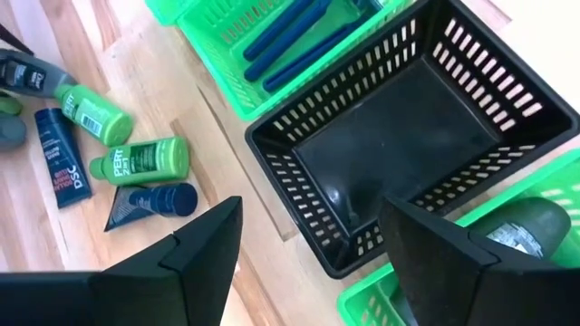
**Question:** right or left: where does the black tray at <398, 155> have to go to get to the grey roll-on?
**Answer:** right

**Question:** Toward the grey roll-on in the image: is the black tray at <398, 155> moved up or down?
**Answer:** down

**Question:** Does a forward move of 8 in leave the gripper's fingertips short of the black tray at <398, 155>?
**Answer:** no

